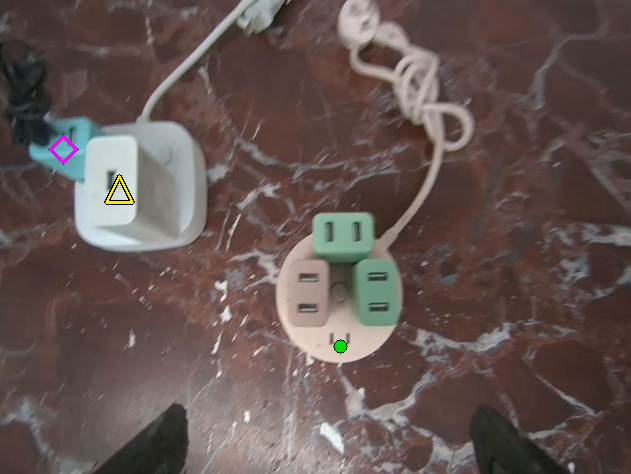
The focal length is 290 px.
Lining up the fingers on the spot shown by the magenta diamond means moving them 7 inches to the left and 2 inches up.
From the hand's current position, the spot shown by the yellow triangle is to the left.
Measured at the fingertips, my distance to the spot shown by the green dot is 5 inches.
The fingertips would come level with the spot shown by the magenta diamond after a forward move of 6 inches.
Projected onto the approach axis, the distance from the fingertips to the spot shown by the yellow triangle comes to 5 inches.
